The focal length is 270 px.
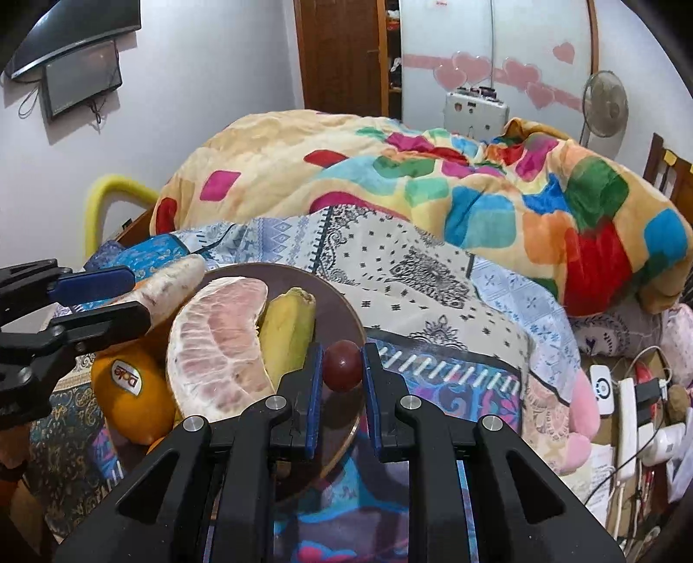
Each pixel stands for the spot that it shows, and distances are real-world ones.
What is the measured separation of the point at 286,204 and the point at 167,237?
21.5 cm

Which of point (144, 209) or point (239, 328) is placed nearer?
point (239, 328)

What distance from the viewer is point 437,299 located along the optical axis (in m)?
0.200

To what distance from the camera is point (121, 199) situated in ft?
3.063

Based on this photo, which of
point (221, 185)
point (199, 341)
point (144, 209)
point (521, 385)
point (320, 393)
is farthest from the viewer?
point (144, 209)

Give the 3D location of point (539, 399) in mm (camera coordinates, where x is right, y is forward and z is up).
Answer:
(258, 249, -144)

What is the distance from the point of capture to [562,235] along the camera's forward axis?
0.304 m

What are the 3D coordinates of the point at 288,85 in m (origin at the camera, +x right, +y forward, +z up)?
(-0.482, 2.020, 1.943)

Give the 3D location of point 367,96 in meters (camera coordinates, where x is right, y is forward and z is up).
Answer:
(0.261, 1.971, 1.723)

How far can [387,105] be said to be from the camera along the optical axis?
1.514 m

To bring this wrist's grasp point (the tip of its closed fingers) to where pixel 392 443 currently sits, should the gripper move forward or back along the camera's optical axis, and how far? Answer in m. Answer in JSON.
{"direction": "back", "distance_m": 0.063}

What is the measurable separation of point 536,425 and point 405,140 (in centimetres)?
76.9

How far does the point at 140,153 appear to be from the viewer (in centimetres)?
95.6

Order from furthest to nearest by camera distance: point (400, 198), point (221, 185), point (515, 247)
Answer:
1. point (221, 185)
2. point (400, 198)
3. point (515, 247)

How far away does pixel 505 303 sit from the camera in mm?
309

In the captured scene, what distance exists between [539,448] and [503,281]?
0.230 metres

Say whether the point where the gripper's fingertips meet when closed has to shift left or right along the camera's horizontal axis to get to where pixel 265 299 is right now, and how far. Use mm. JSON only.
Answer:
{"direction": "left", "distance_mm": 44}

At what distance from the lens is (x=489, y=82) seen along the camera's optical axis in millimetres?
1137

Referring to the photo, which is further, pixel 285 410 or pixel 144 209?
pixel 144 209

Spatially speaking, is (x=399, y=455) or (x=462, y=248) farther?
(x=462, y=248)

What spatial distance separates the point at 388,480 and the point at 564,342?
33.5 centimetres

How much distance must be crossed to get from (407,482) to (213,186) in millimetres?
579

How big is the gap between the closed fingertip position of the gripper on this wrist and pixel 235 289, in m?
0.074

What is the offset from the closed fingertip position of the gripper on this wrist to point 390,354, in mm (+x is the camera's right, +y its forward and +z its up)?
(33, 40, -8)

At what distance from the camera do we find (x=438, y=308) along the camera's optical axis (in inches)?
7.20

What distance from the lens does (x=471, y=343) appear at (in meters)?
0.164

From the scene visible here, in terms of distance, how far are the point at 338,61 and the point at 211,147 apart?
2094mm
